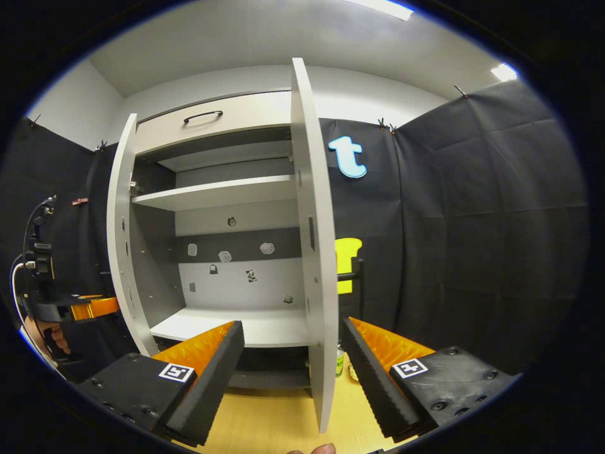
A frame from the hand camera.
Out of the point at (x=297, y=94) and the point at (x=288, y=272), closest to the camera is the point at (x=297, y=94).
Out of the point at (x=349, y=123) and the point at (x=283, y=294), closest to the camera is the point at (x=283, y=294).
Relative to the camera, the point at (x=279, y=250) sits at a depth of 74.6 centimetres.
The point at (x=279, y=303) lies at roughly 73.4 centimetres from the camera.
